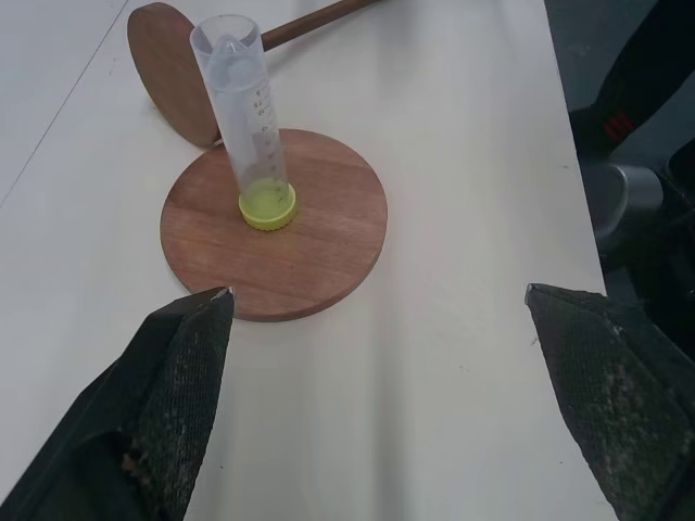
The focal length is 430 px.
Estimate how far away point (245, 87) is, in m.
0.183
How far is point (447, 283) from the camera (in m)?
0.254
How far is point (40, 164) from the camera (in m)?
0.304
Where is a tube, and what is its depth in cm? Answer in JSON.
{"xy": [248, 119], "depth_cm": 19.8}
